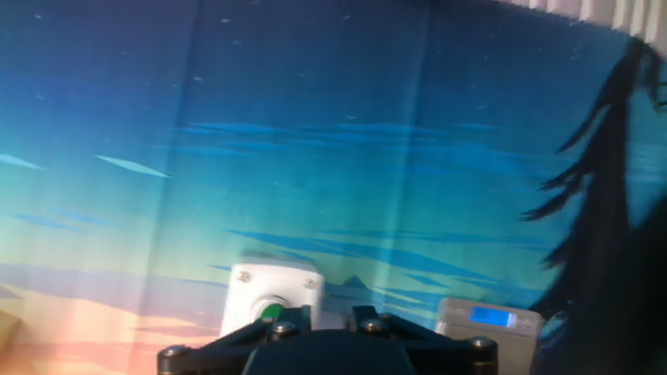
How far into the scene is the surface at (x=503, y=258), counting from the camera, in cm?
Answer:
~46.1 cm.
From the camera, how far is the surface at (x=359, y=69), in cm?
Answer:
~43.7 cm.
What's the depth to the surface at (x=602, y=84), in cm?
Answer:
~47.9 cm.
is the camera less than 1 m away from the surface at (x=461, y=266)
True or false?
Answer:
True.
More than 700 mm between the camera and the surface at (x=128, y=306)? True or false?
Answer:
False.
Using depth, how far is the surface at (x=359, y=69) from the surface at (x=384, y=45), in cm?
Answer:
~3.3 cm.
